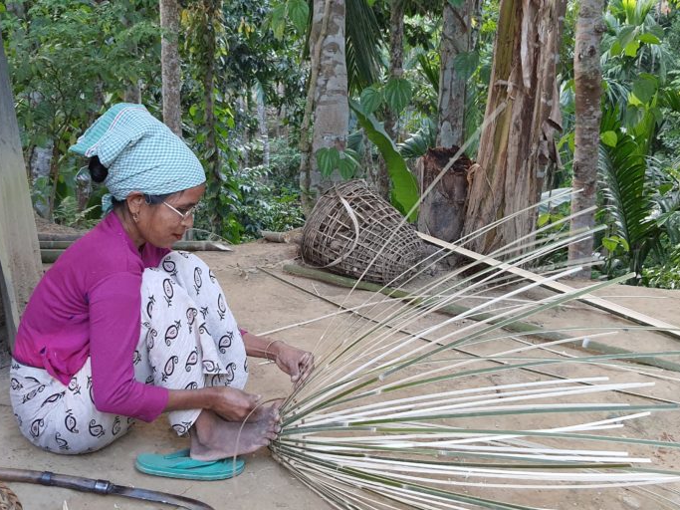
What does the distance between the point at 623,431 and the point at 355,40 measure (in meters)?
4.63

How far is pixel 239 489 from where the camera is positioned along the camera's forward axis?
1.64 m

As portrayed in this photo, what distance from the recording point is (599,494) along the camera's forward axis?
1.71 m

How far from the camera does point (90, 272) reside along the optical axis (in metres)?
1.58

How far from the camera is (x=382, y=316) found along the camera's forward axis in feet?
9.65

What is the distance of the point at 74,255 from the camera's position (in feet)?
5.35

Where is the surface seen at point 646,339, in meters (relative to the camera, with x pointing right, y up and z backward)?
(1.28, -0.35, -2.85)

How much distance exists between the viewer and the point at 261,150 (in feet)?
36.7

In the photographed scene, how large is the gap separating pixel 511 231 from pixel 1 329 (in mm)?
2406

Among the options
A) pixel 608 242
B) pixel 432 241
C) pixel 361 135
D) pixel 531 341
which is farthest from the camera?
pixel 361 135

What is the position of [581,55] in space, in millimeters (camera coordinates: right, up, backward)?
(1313, 1084, -3692)

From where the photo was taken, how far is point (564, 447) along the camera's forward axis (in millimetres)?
1955

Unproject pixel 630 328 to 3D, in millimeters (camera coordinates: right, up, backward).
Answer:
(626, -158, -1465)

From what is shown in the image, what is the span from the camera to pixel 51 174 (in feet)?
15.4

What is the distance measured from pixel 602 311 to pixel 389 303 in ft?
3.23

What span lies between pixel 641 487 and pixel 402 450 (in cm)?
64

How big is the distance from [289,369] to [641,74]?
309 centimetres

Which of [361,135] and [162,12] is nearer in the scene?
[162,12]

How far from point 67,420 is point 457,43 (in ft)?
16.1

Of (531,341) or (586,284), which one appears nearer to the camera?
(531,341)

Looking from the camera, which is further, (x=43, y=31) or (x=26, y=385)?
(x=43, y=31)

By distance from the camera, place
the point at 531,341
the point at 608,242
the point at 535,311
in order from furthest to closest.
1. the point at 608,242
2. the point at 531,341
3. the point at 535,311

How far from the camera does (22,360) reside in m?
1.71
